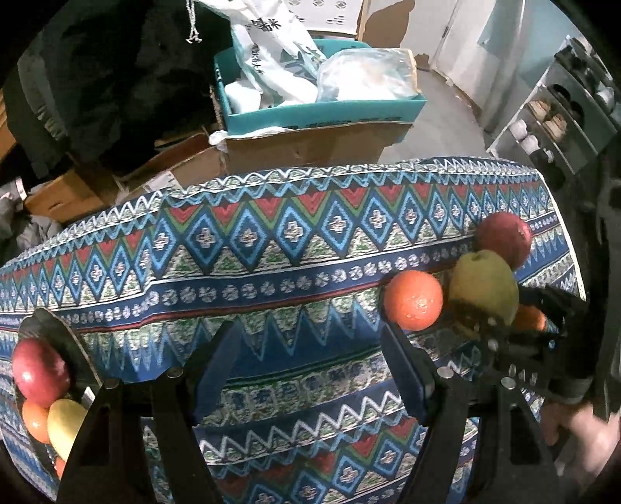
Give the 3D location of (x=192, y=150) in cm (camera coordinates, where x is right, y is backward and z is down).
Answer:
(-28.9, -49.3, -27.4)

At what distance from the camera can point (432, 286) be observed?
0.15m

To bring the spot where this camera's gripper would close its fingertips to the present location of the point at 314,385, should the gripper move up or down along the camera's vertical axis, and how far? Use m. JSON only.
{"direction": "down", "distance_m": 0.054}

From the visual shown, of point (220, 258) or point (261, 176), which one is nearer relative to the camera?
point (220, 258)

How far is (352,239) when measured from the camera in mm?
194

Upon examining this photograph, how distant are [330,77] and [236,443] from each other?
18.52 inches

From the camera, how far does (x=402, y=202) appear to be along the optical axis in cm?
19.8

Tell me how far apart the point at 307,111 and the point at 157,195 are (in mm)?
228

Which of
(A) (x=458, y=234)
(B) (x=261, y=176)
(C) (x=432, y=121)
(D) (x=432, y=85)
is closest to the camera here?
(B) (x=261, y=176)

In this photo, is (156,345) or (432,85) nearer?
(156,345)

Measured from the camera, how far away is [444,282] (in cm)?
20.1

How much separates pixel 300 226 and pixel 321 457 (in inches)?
7.17

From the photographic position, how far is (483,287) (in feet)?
0.48

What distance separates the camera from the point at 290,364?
0.16 meters

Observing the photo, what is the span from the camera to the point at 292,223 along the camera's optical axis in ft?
0.61

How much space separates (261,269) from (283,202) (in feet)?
0.18

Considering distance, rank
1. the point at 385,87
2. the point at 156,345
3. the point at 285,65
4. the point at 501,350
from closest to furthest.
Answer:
the point at 501,350 < the point at 156,345 < the point at 285,65 < the point at 385,87

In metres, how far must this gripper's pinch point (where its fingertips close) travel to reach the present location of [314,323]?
0.04

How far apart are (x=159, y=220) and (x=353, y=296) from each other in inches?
6.41

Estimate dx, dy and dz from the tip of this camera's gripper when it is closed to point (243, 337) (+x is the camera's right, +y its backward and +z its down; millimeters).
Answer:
(-44, -21, 17)

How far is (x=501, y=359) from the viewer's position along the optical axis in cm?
9.4

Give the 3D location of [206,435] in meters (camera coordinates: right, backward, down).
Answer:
(-0.067, -0.115, 0.115)

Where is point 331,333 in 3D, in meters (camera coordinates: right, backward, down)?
(0.017, -0.171, 0.053)

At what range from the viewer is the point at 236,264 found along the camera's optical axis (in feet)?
0.56

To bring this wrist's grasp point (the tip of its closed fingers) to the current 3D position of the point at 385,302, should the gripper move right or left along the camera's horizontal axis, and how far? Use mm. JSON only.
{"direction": "right", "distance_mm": 56}

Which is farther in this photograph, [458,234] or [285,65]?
[285,65]

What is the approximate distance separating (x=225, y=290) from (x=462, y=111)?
5.099ft
